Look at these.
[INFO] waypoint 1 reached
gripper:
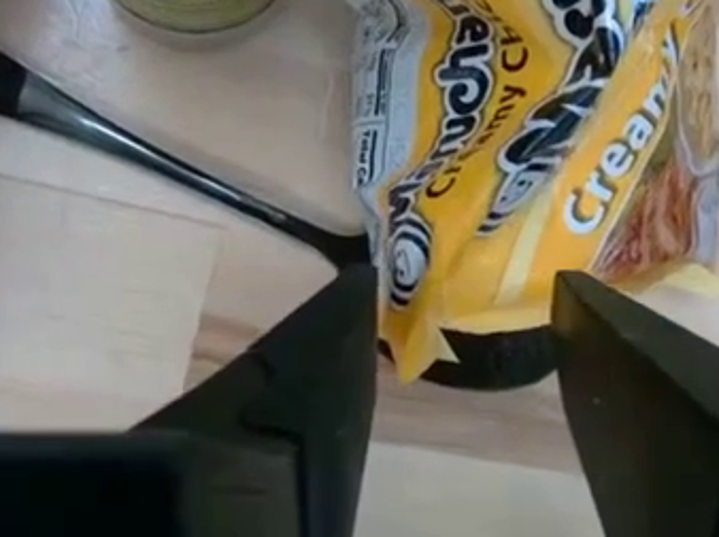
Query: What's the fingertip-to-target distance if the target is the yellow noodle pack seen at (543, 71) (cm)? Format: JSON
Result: {"answer_cm": 3.7}
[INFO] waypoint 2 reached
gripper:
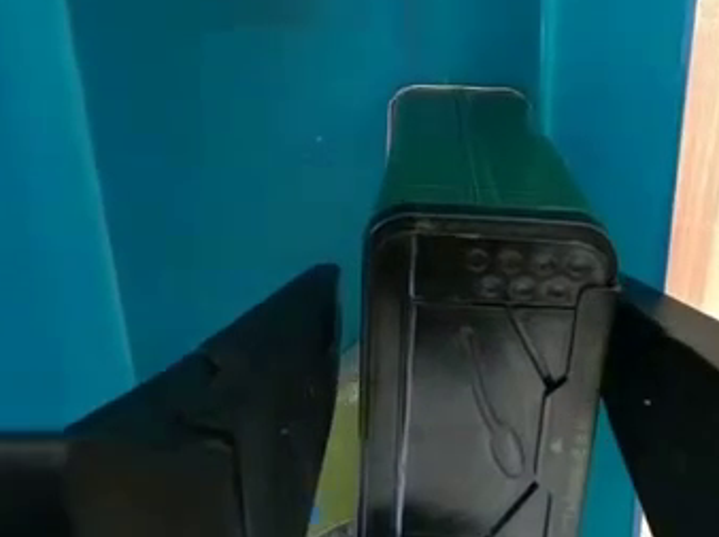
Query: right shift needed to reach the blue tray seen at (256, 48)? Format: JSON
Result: {"answer": false}
